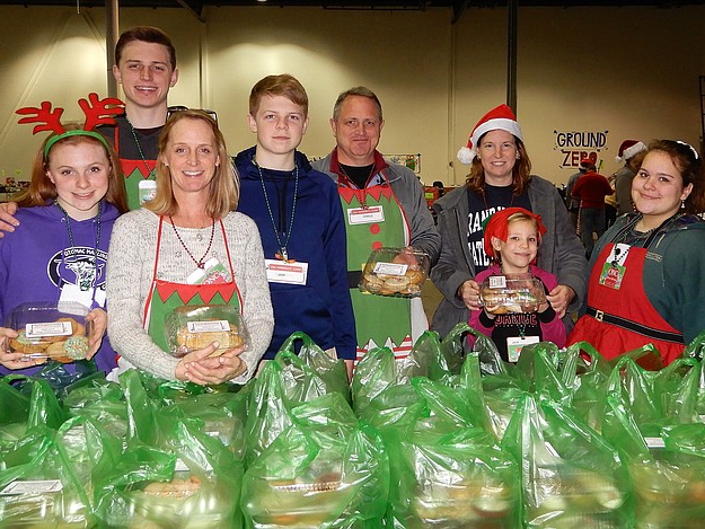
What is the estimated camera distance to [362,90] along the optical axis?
9.06 ft

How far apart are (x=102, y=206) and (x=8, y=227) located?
0.27 m

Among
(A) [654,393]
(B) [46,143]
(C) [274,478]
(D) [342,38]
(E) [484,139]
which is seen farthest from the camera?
(D) [342,38]

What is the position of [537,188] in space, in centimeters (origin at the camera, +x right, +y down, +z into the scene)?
(78, -32, 274)

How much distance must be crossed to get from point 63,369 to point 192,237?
1.67 ft

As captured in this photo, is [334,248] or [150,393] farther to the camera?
[334,248]

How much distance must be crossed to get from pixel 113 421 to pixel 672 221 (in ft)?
6.27

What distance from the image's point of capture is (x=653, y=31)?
1462 centimetres

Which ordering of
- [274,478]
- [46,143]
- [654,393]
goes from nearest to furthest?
[274,478]
[654,393]
[46,143]

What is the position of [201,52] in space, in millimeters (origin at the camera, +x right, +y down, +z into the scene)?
(-3306, -4638, 14248)

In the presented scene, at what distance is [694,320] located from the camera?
2.14 metres

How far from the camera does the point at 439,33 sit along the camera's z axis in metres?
14.5

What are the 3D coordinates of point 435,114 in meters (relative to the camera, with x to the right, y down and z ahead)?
(1.90, -3.42, 14.88)

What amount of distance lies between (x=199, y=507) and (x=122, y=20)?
1458 centimetres

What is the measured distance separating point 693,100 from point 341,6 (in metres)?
8.21

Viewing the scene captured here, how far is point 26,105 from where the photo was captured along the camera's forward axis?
9852 millimetres

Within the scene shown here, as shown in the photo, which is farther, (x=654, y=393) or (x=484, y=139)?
(x=484, y=139)

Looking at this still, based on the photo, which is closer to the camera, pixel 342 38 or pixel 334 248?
pixel 334 248

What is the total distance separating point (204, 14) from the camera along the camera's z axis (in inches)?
560

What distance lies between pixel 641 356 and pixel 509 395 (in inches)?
21.7

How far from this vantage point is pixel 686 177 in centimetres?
227

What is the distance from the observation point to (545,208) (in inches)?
107

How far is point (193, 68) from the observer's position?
14.2 metres
